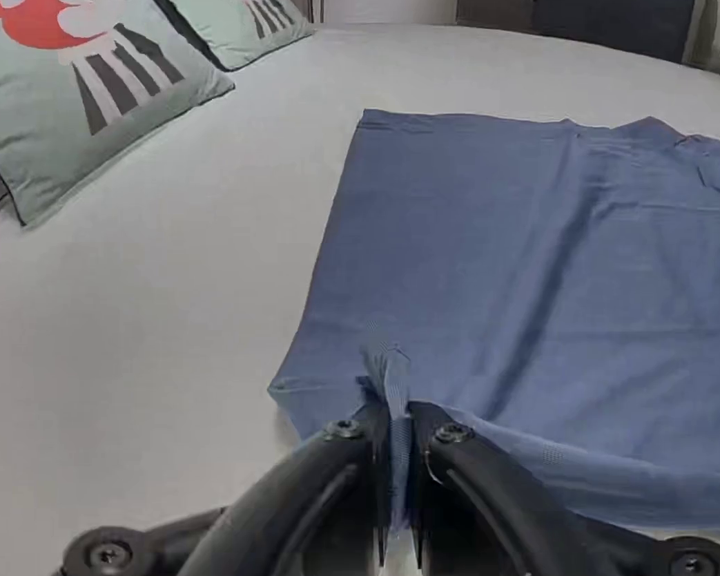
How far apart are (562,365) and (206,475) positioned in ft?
0.644

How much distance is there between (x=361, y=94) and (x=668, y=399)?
53.5 centimetres

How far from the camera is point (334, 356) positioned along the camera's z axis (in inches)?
8.69

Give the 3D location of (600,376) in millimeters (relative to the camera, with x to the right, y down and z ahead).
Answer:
(131, 53, 187)

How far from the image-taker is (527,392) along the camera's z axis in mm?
190

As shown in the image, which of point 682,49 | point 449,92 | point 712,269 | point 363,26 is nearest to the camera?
point 712,269

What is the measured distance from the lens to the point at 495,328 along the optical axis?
0.734 feet

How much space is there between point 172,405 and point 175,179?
266 millimetres

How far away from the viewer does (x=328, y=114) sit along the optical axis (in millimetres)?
477

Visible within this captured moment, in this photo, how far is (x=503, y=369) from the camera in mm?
203

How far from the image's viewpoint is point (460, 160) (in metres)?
0.364

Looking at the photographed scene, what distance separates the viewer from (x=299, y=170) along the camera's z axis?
372 millimetres

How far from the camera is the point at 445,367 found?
8.25 inches

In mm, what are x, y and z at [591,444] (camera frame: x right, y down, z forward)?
(110, 81, 161)

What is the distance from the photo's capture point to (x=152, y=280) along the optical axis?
0.898 feet

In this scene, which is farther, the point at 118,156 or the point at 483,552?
the point at 118,156

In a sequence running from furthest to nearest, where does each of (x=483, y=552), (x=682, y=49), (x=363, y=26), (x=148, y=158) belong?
(x=682, y=49) → (x=363, y=26) → (x=148, y=158) → (x=483, y=552)

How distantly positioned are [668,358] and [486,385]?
0.388 feet

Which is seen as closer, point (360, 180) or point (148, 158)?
point (360, 180)

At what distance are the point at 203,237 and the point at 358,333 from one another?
16.2 cm

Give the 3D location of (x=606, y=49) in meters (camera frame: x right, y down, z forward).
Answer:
(0.757, -0.736, 0.897)

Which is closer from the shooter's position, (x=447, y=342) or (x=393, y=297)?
(x=447, y=342)

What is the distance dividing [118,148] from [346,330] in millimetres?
403
